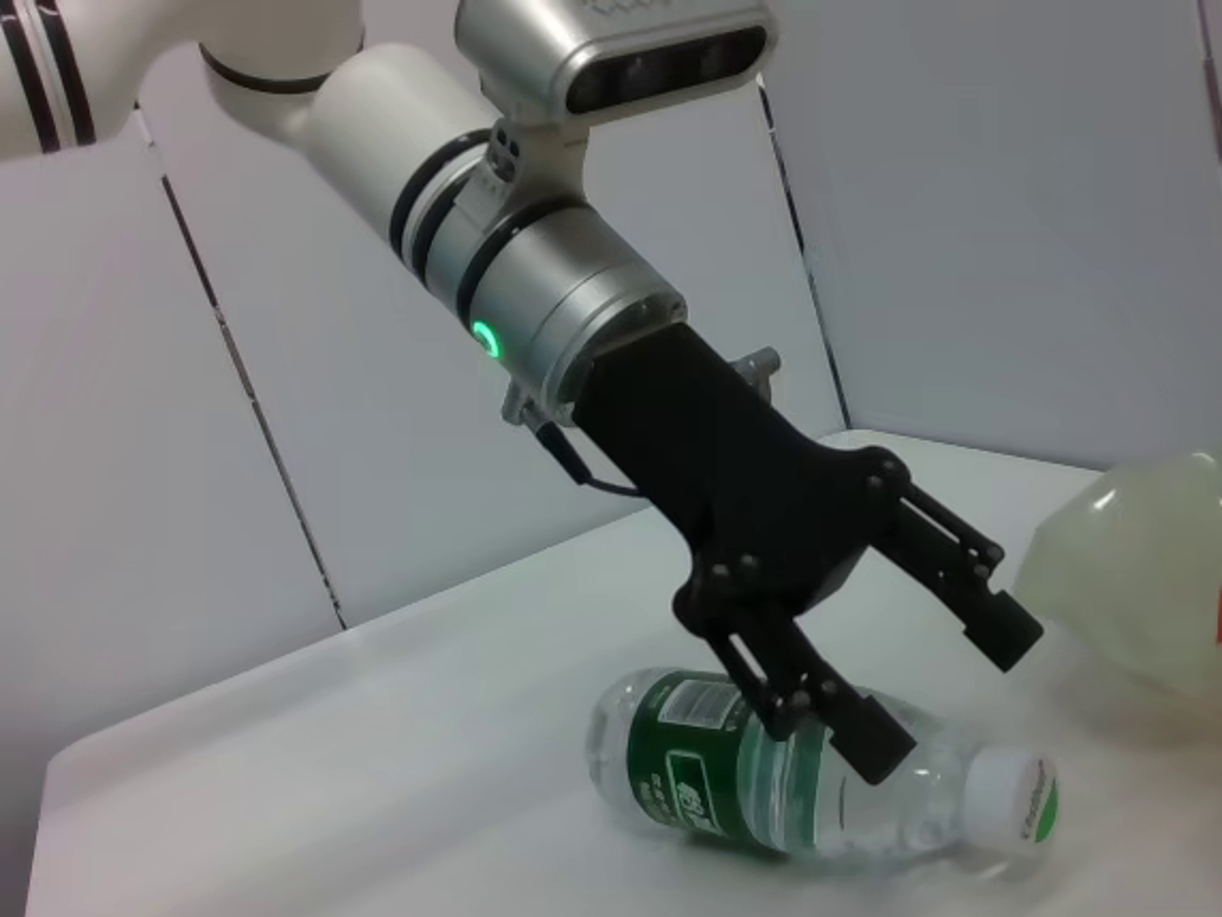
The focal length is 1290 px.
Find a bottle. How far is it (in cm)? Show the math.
Pixel: (680, 757)
Edges: (585, 744), (1056, 803)
Apparent size = sqrt((1056 - 585)^2 + (803 - 744)^2) = 475 px
Physical size: about 17.5 cm
Depth = focal length * physical size / apparent size = 1290 * 17.5 / 475 = 47.5 cm
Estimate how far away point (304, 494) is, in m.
0.855
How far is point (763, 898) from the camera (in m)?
0.441
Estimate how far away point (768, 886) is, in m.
0.447
